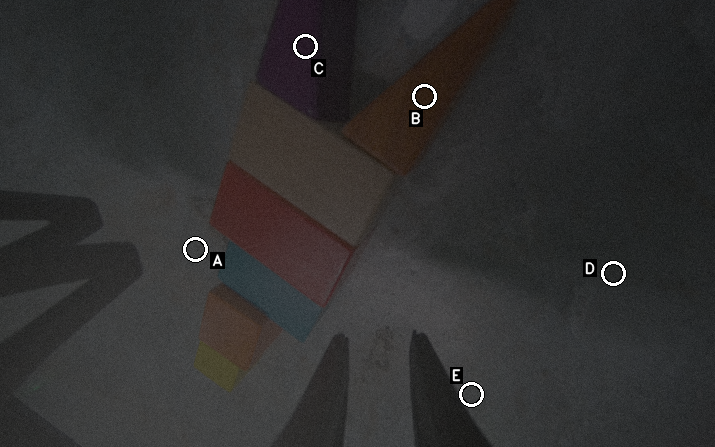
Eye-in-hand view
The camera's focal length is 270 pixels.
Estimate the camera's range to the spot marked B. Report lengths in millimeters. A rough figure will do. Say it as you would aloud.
seventy-nine millimetres

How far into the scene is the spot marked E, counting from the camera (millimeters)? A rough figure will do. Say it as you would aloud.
one hundred twenty-six millimetres

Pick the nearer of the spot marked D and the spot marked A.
the spot marked D

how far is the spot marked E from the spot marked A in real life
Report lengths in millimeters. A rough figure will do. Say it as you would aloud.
one hundred fifty-seven millimetres

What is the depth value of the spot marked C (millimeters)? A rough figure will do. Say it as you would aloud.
eighty-four millimetres

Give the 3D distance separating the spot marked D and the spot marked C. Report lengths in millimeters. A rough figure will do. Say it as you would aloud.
one hundred thirty-two millimetres

